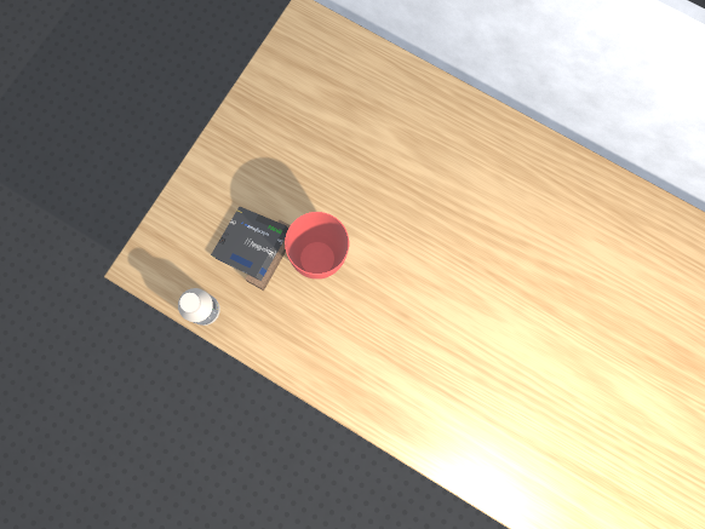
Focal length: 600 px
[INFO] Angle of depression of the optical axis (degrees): 80
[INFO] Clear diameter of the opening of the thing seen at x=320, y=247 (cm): 9.5
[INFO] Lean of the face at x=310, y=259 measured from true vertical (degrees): 90
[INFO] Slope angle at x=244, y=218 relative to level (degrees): 26
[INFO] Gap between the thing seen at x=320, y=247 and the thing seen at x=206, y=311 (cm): 13.9
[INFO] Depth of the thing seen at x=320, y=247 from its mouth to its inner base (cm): 13.3
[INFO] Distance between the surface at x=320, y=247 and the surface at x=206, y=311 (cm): 23.1
